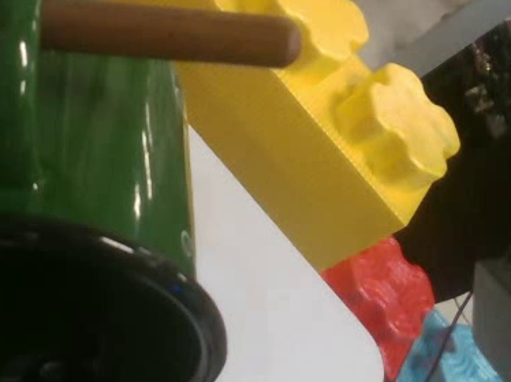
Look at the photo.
Query: I need the length of the peg.
Result: My estimate is 1.7 inches.
Query: Looking at this photo, what's the depth of the green mug?
Result: The depth is 5.5 inches.
Query: How far off is the peg from whoever took this picture?
Result: That's 5.4 inches.
